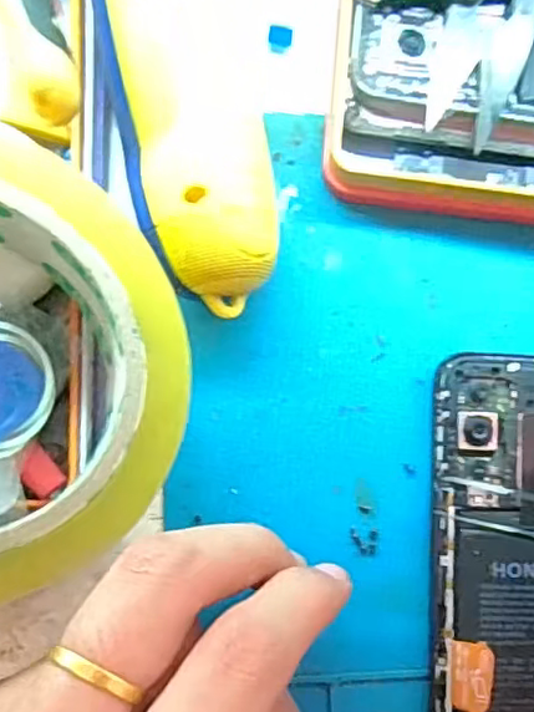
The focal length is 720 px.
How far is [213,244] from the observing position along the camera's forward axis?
0.612ft

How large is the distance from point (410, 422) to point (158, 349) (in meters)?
0.079

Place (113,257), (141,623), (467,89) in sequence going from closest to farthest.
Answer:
1. (141,623)
2. (113,257)
3. (467,89)

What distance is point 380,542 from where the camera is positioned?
0.201m

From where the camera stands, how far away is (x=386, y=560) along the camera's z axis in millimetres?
200

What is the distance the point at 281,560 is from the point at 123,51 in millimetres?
127

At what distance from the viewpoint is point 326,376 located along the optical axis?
21.2 cm

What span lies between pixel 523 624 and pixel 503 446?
0.169 feet

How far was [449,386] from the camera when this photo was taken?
0.676 ft

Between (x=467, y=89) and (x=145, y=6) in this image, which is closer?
(x=145, y=6)

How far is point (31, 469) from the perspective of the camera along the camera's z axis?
185mm

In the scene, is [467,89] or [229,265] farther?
[467,89]

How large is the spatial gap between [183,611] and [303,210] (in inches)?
4.94

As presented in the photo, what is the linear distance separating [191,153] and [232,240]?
0.070 feet

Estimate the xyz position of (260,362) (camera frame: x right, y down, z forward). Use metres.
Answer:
(-0.001, 0.003, 0.211)

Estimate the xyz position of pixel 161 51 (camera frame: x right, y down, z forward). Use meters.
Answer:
(-0.024, -0.069, 0.190)

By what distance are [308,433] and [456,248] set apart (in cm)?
7.1

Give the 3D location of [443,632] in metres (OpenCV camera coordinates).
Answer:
(0.050, 0.078, 0.190)

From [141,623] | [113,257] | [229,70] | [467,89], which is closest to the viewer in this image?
[141,623]

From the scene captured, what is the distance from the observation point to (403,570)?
199 millimetres

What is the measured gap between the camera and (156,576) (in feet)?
0.465

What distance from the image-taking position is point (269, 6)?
235mm

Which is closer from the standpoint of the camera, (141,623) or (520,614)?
(141,623)
